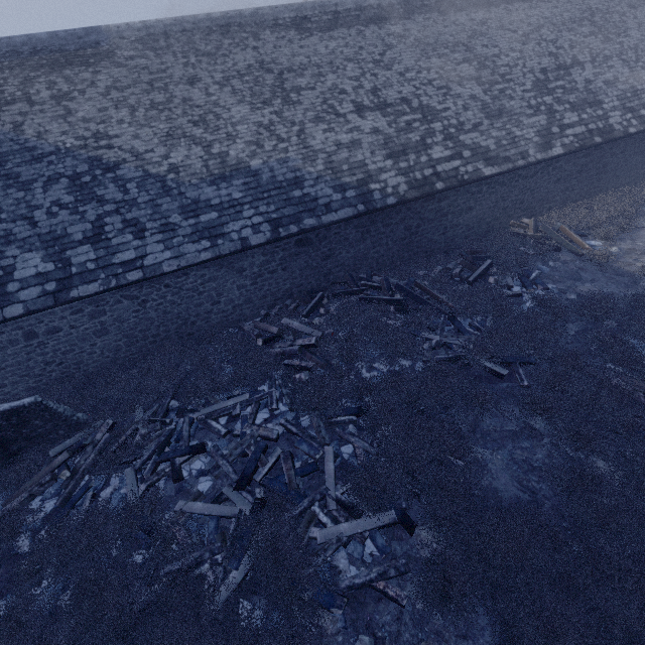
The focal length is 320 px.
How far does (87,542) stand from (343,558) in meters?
4.80

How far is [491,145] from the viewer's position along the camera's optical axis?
12469 mm

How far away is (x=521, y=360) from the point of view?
8242mm

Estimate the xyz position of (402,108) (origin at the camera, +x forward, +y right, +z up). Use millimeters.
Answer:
(12281, 3051, 8156)

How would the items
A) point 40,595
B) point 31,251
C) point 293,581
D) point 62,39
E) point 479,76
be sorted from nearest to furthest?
point 293,581 < point 40,595 < point 31,251 < point 62,39 < point 479,76

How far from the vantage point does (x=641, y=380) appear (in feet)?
23.9

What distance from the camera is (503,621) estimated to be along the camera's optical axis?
4.50m

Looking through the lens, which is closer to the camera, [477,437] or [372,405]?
[477,437]

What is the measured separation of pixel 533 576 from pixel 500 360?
4705mm

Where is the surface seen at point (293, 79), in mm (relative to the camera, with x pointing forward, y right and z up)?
(11836, -1054, 8932)

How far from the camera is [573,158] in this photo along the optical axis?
44.6 feet

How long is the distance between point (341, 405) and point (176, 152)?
9365 mm

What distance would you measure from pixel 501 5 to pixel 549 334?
16245mm

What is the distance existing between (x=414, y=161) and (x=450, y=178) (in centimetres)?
147

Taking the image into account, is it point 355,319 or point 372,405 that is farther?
point 355,319

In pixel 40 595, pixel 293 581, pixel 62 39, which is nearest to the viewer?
pixel 293 581

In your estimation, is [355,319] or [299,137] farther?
[299,137]

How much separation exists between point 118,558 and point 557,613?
7.02m

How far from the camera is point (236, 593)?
523cm

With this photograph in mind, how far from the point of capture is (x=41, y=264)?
894 cm

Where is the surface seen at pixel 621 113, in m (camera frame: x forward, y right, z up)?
(14.04, 13.01, 9.10)

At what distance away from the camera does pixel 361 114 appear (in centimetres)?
1188

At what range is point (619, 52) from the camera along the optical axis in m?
15.0
